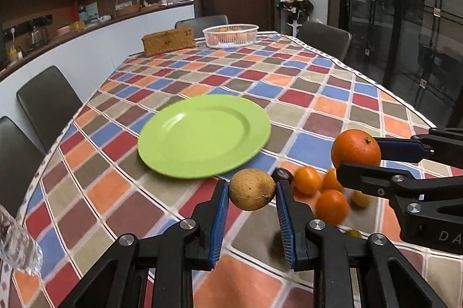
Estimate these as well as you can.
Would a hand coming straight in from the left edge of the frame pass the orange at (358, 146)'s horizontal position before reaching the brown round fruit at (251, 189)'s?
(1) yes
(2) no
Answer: 2
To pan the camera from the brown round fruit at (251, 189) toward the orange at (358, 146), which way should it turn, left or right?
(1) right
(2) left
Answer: 1
